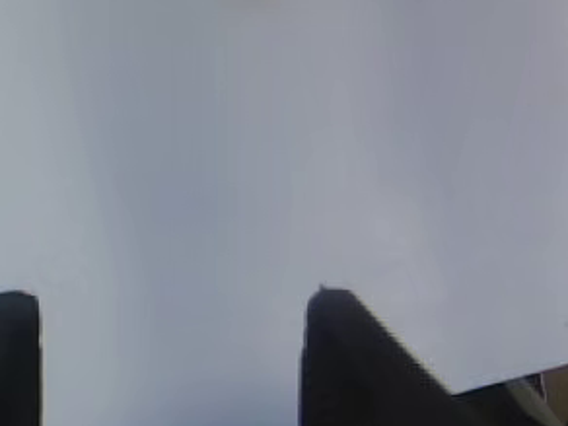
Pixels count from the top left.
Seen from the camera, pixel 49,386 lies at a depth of 330 millimetres.
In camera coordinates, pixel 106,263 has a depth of 330 millimetres.
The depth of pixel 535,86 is 370 millimetres.
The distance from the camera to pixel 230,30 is 333 millimetres.
